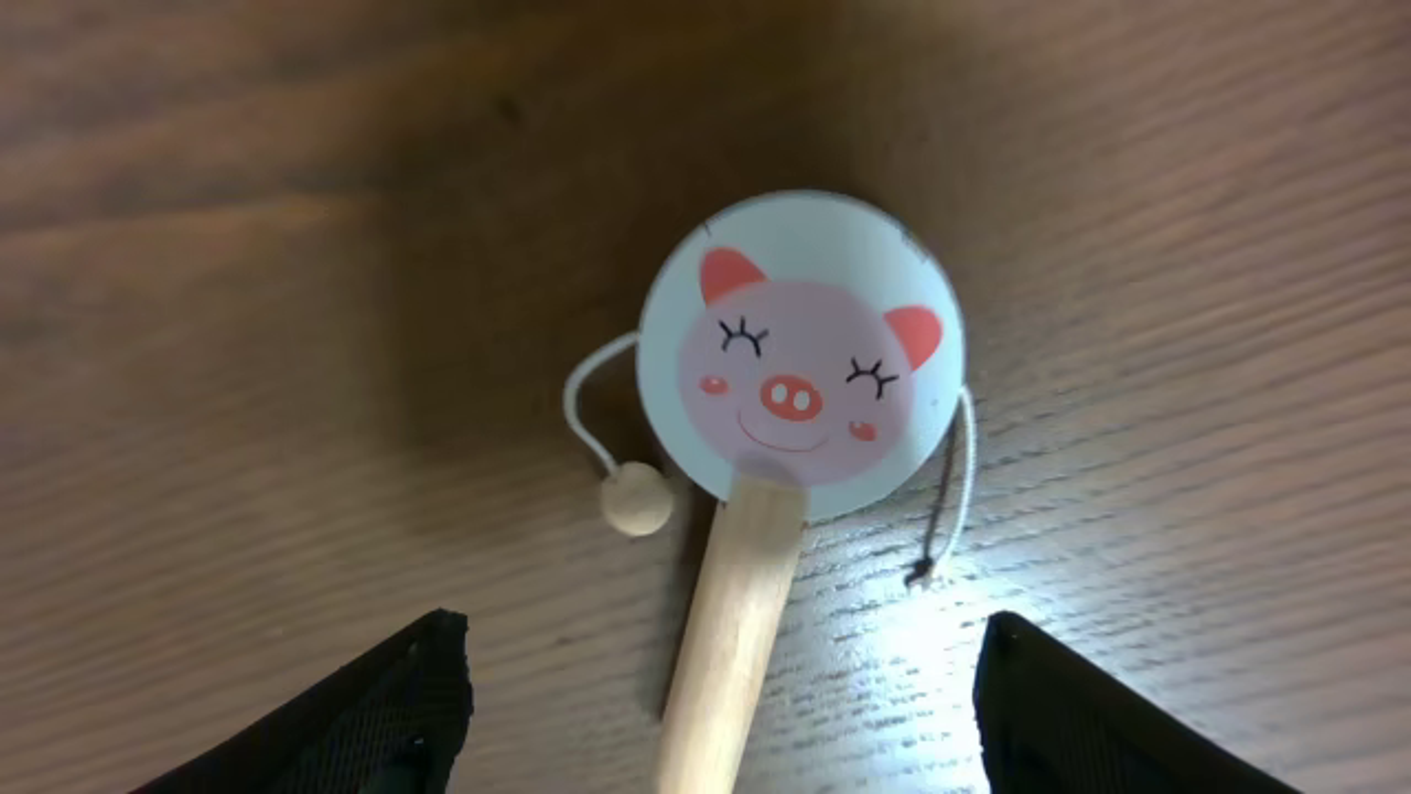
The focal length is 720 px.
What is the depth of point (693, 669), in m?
0.122
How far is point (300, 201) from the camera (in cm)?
12.1
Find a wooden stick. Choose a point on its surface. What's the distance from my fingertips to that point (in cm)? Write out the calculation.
Where the fingertips would meet: pixel (705, 651), depth: about 9.5 cm
Wooden stick: pixel (757, 530), depth: about 11.5 cm
Forward = object depth - fingertip depth = 11.5 - 9.5 = 2.0 cm
Right of the fingertips: about 0.8 cm
Down from the fingertips: about -1.3 cm
Distance = sqrt(forward^2 + right^2 + down^2) = sqrt(2.0^2 + 0.8^2 + (-1.3)^2) = 2.5 cm
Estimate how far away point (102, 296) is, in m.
0.127
